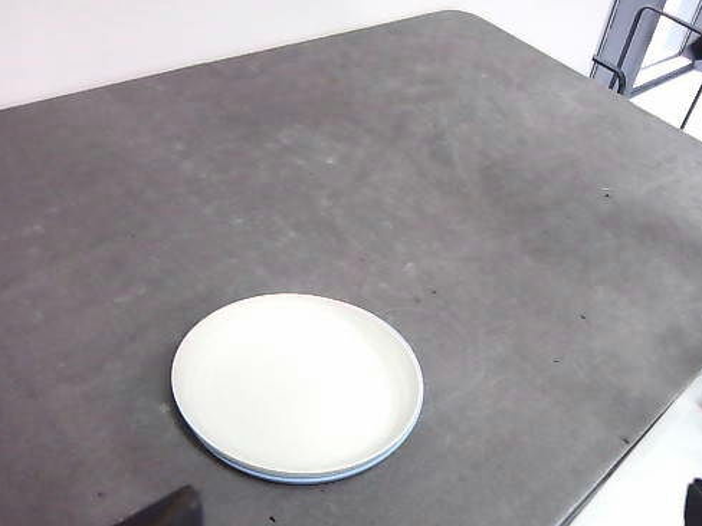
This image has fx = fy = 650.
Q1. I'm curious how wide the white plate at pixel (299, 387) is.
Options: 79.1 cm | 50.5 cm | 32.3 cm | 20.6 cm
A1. 20.6 cm

